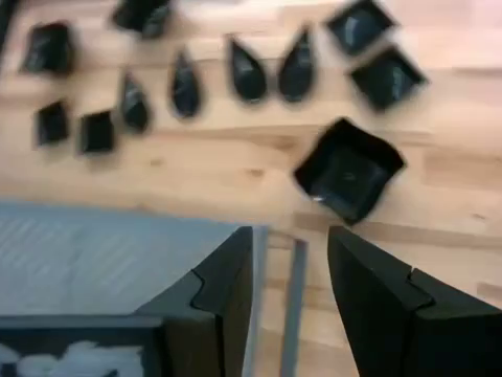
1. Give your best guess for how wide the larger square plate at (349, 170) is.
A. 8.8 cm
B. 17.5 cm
A
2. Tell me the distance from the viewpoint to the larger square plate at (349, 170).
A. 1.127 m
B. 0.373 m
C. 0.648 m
B
